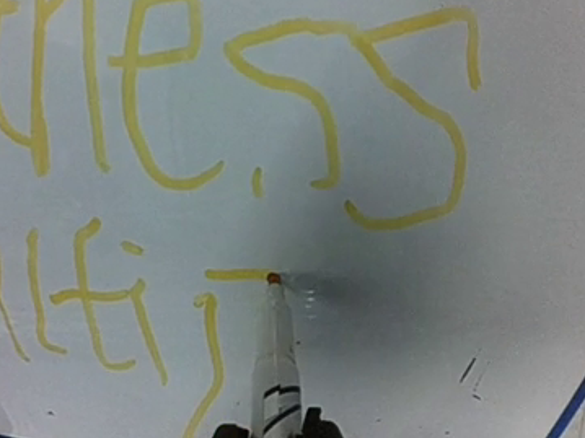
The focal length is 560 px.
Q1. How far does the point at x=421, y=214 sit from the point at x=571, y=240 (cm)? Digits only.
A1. 4.6

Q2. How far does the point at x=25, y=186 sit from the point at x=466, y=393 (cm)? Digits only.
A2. 14.5

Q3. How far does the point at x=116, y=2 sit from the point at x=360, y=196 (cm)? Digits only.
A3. 7.1

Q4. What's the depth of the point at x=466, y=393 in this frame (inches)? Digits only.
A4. 6.7

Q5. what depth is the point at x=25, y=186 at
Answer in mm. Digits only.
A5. 129

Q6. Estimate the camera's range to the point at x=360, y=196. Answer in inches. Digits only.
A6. 5.2

